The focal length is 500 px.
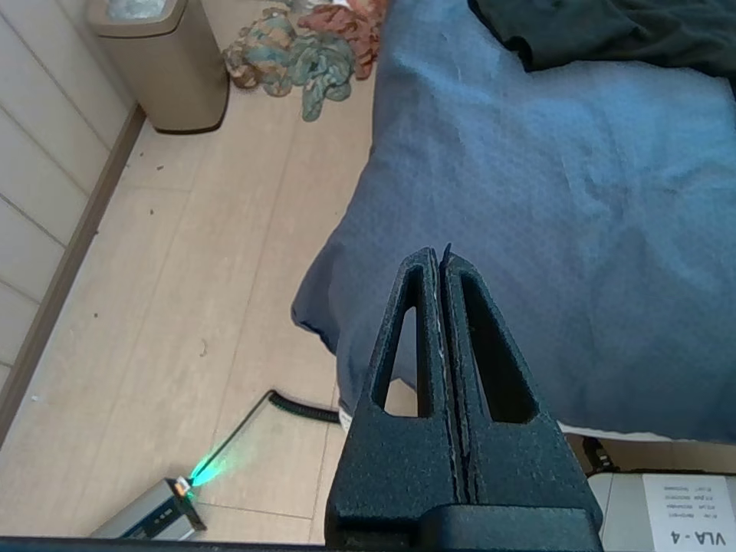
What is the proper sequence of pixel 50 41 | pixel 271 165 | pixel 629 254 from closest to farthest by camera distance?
1. pixel 629 254
2. pixel 50 41
3. pixel 271 165

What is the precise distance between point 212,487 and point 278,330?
31.8 centimetres

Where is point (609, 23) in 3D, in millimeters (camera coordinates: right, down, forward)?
(211, -221, 425)

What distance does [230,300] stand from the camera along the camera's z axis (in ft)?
3.542

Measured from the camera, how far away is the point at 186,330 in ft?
3.471

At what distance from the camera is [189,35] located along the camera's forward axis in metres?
1.002

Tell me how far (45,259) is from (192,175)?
1.201 feet

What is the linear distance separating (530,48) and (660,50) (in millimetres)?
116

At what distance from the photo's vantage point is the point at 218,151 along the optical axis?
1.239 metres

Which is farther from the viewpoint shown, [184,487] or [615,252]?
[184,487]

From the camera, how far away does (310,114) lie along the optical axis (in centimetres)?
128.2

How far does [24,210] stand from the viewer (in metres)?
0.919

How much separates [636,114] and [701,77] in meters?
0.076

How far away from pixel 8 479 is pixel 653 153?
3.787 feet

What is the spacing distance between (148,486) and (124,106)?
2.612 ft

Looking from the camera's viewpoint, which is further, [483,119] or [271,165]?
[271,165]

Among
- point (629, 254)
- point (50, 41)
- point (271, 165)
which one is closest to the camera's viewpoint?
point (629, 254)

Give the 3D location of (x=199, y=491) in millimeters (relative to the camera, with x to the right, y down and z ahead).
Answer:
(-308, 395, 920)

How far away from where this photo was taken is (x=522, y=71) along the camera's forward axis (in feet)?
1.381

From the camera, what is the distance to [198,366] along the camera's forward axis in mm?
1025

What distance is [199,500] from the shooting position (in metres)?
0.913

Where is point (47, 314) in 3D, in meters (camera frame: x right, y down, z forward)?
(-0.645, 0.079, 1.030)
